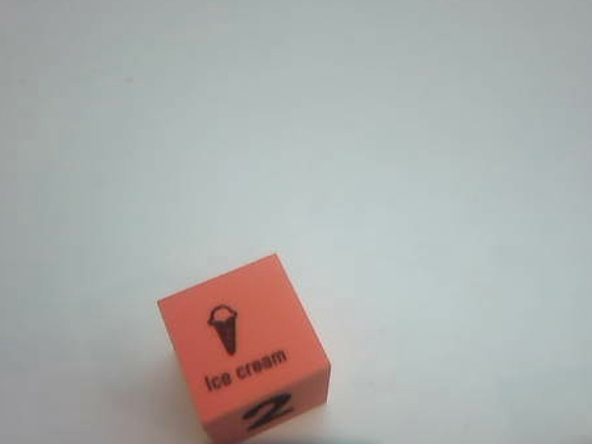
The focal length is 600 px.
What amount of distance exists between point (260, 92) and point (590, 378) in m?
0.225

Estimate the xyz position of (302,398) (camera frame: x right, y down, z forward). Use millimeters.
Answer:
(3, 69, 232)

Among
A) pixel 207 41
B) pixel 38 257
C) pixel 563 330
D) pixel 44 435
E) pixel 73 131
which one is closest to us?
pixel 44 435

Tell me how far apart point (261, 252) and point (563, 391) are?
0.491ft

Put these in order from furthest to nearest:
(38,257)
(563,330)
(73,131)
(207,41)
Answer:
(207,41) → (73,131) → (38,257) → (563,330)

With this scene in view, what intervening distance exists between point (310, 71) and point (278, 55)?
23mm

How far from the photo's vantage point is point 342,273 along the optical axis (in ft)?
0.947

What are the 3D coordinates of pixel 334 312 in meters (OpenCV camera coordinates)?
(0.018, 0.043, 0.278)

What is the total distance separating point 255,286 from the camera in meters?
0.230

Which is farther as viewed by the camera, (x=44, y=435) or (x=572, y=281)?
(x=572, y=281)

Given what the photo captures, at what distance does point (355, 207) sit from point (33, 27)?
0.237 metres

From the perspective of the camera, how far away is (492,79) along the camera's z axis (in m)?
0.352

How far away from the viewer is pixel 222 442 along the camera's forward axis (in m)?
0.235

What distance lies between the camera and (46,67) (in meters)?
0.363

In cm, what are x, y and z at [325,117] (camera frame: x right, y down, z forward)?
(1.6, -5.9, 34.0)

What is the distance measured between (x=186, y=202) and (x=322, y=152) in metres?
0.078

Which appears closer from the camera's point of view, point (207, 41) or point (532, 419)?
point (532, 419)

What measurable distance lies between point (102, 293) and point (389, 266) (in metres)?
0.138

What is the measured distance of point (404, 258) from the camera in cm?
29.2

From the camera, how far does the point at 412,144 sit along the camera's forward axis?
0.329 meters

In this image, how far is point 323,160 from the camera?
32.4cm

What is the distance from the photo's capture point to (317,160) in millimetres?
324

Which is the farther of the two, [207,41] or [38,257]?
[207,41]
